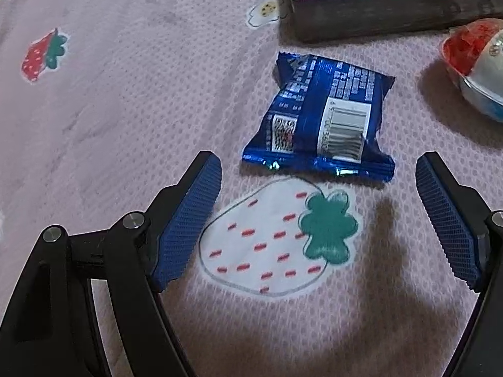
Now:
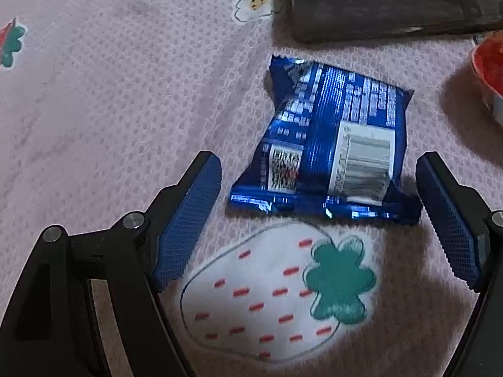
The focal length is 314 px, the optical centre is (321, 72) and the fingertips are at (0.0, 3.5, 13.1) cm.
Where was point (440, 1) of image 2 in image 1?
[421, 2]
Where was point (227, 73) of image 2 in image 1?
[242, 65]
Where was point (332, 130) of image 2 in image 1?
[321, 104]
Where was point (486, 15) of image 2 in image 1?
[465, 12]
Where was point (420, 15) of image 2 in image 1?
[403, 14]
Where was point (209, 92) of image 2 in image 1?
[228, 81]
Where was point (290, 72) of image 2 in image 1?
[291, 63]
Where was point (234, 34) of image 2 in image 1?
[248, 37]
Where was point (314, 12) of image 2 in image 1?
[312, 17]
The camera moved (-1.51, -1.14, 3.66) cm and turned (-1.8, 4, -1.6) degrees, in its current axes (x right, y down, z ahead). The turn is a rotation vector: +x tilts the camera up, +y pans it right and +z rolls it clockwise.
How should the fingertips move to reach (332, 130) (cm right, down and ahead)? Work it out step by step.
In image 1: (321, 104)
Lens distortion: small
With the camera's turn undone = (321, 104) rotated by (1.8, -4, 1.6) degrees = (298, 94)
Parallax in y = 94 - 130 = -36 px
Pixels from centre = 94 - 72 = 22 px
Depth = (focal length × move down - pixels from centre × move ahead) / parallax = (314 × (-1.14) - 22 × 3.66) / (-36) = (-357.96 - 80.52) / (-36) = -438.48 / (-36) = 12.2 cm
Right of the camera = (x - centre x) × depth / focal length = (332 - 321) × 12.2 / 314 = 0.4 cm
Down from the camera = (y - centre y) × depth / focal length = (130 - 72) × 12.2 / 314 = 2.3 cm
From the fingertips = (right, down, depth) - fingertips = (0.4, 2.3, 12.2) - (0.0, 3.5, 13.1) = (0.4, -1.2, -0.9) cm
Would closing now pinch that exact spot? maybe
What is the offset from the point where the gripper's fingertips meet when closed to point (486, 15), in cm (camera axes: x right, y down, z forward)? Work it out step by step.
In image 1: (465, 12)
Lens distortion: too large to triangulate
Estimated depth ≈ 16.9 cm
Right of the camera ≈ 10.0 cm
Down from the camera ≈ -3.4 cm
From the fingertips = (right, down, depth) - fingertips = (10.0, -3.4, 16.9) - (0.0, 3.5, 13.1) = (10.0, -6.9, 3.8) cm
Would closing now pinch that exact spot? no
